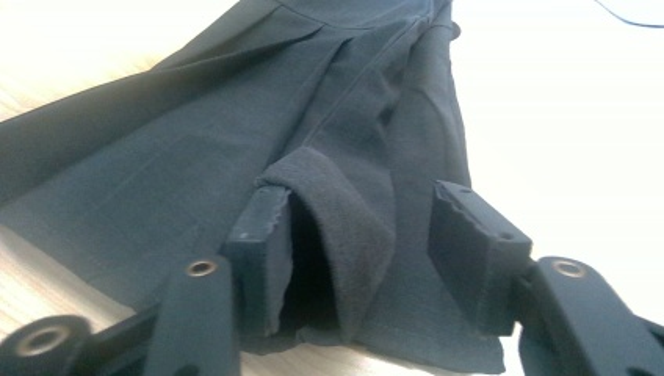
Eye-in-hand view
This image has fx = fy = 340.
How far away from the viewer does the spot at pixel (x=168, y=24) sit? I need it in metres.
0.398 m
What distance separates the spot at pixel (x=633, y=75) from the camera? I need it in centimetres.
29.3 cm
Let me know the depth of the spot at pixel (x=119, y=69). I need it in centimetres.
35.0 cm
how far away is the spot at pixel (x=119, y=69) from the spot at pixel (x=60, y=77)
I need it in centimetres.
6.2 cm
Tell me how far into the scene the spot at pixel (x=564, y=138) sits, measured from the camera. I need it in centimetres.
25.7 cm
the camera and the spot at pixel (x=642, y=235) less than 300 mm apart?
yes
